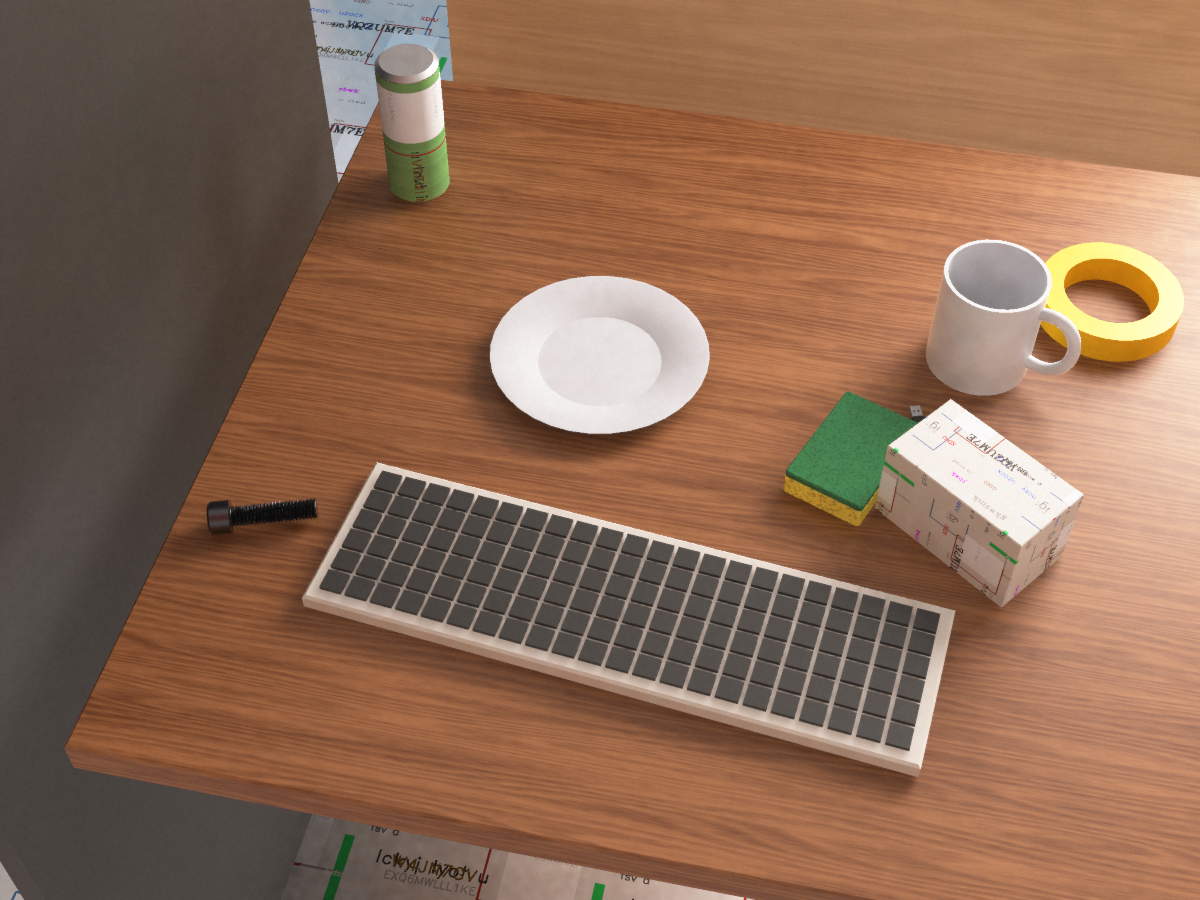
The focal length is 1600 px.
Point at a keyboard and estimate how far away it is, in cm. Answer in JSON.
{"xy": [640, 615], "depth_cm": 109.6}
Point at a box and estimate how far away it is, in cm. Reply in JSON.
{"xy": [977, 501], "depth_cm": 109.1}
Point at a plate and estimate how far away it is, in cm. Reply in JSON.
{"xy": [599, 354], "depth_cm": 127.6}
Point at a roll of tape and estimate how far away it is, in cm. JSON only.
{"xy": [1128, 275], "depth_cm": 132.4}
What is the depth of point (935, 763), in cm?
104.0
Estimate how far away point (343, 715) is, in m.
1.064
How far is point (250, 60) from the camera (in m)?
1.378
